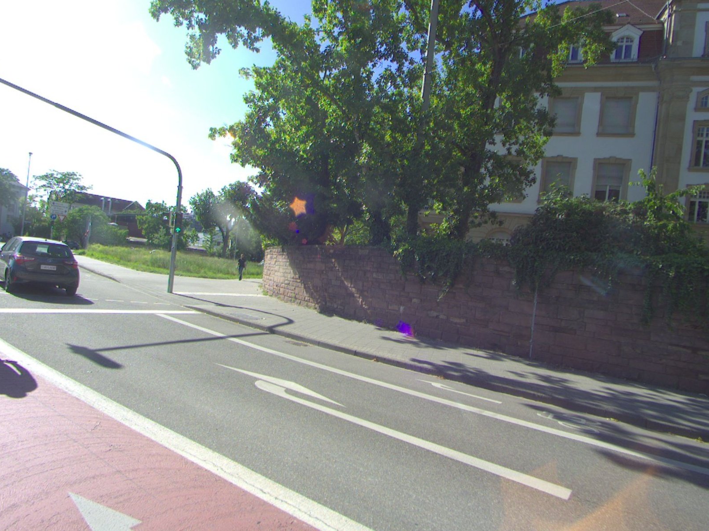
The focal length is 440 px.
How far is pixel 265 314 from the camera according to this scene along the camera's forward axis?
13.4 meters

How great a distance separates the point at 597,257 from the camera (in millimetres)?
9662

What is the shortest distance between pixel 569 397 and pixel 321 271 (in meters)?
10.3

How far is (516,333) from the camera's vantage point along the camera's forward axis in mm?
10569

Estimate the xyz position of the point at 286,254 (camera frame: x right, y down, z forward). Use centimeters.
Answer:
(-304, -46, 1924)

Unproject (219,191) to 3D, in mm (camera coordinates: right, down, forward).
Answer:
(-17667, -9321, 56477)

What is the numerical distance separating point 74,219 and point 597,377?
88900mm

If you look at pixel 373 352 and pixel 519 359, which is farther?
pixel 519 359

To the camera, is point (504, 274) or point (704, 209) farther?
point (704, 209)

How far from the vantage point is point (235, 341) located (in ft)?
29.1

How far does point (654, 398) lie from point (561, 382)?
1.46m

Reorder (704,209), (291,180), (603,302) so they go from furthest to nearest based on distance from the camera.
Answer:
(704,209) > (291,180) > (603,302)

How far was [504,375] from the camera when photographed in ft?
27.7

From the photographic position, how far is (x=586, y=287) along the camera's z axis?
385 inches

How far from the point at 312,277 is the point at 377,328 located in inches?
185

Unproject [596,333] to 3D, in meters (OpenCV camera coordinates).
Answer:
(5.16, 1.41, 9.60)

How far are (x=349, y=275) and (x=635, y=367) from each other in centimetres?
821

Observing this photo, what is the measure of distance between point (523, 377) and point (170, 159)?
48.1 ft

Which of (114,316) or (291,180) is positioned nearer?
(114,316)

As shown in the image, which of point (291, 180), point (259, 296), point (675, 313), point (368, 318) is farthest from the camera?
point (259, 296)

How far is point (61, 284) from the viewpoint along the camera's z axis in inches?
458

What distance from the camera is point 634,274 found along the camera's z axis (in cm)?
930

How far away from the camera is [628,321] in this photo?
929 centimetres
